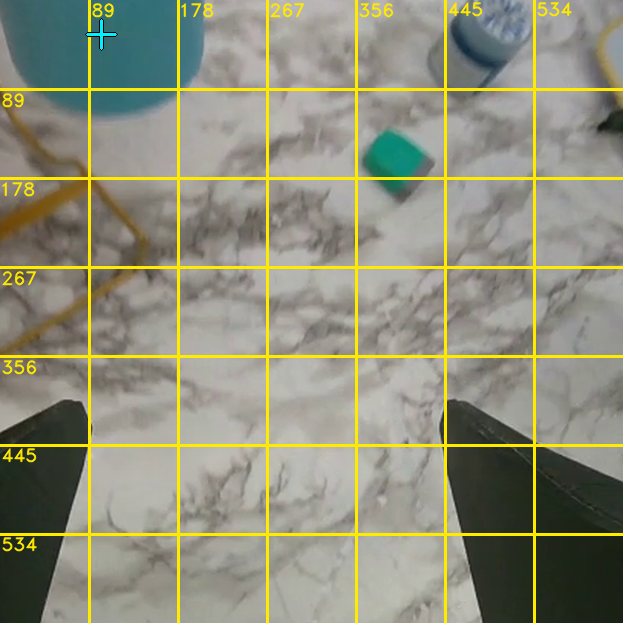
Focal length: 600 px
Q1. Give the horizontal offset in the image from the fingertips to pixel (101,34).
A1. 2.4 inches to the left

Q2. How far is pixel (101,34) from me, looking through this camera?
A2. 8.4 inches

